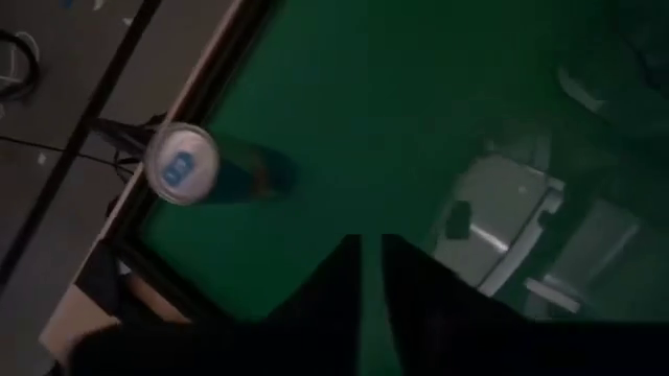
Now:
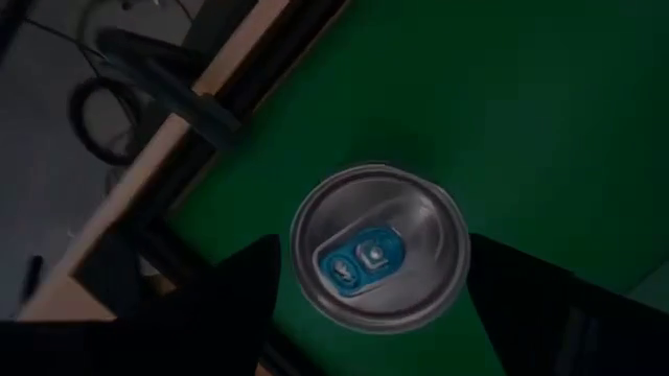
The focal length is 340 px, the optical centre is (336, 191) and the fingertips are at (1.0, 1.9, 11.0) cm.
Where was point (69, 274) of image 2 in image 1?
[74, 283]
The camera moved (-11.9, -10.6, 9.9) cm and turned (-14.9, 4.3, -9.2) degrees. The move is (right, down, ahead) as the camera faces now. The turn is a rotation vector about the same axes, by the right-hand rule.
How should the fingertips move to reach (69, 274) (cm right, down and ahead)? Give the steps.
Same point in image 1: (74, 283)
Lens distortion: small
With the camera's turn undone = (74, 283) rotated by (14.9, -4.3, 9.2) degrees = (32, 149)
Parallax in y = 149 - 274 = -125 px
Pixels from centre = 149 - 191 = -42 px
Depth = (focal length × move down - pixels from centre × move ahead) / parallax = (340 × (-10.6) - (-42) × 9.9) / (-125) = (-3604 - (-415.8)) / (-125) = -3188.2 / (-125) = 25.5 cm
Right of the camera ≈ -20.4 cm
Down from the camera ≈ 6.3 cm
From the fingertips = (right, down, depth) - fingertips = (-20.4, 6.3, 25.5) - (1.0, 1.9, 11.0) = (-21.4, 4.4, 14.5) cm
Between the fingers? no
